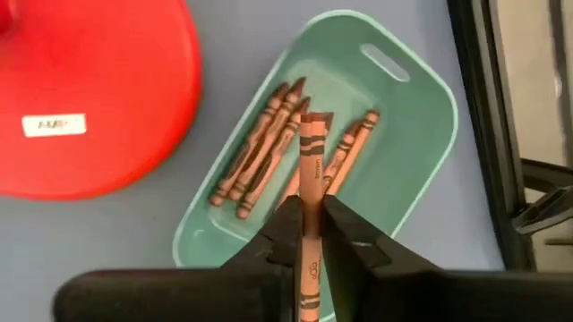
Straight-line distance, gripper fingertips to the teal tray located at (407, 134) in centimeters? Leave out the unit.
10.6
